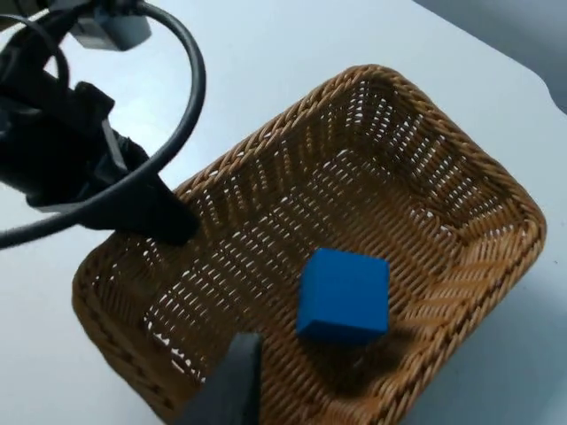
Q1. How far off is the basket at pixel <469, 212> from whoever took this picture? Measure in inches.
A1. 17.2 in from the camera.

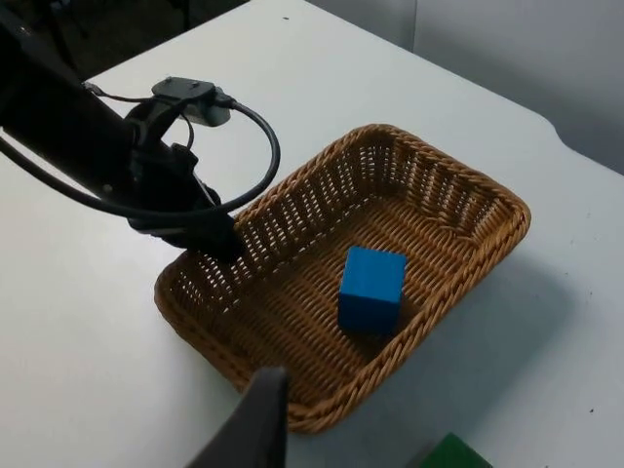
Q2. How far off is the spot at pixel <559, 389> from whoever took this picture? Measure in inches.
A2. 19.0 in from the camera.

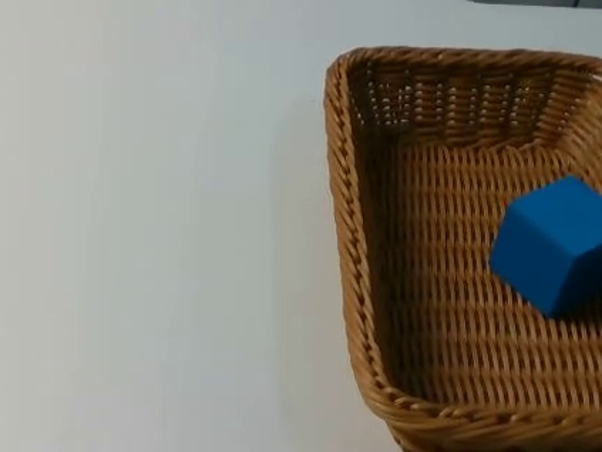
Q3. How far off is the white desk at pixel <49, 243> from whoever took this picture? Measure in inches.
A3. 21.2 in from the camera.

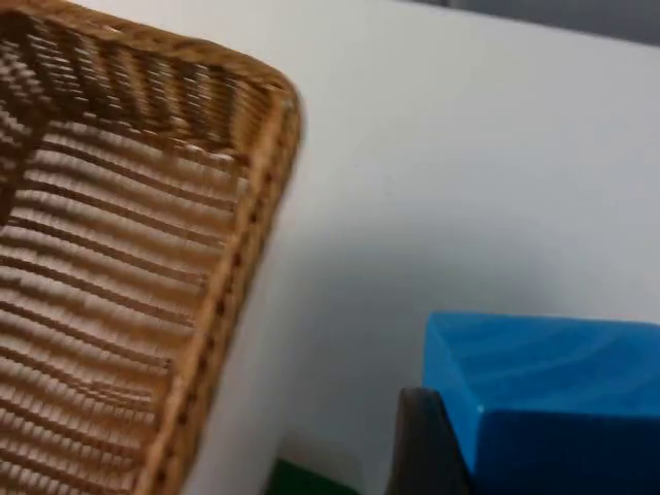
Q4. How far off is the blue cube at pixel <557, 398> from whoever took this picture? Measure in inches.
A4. 3.8 in from the camera.

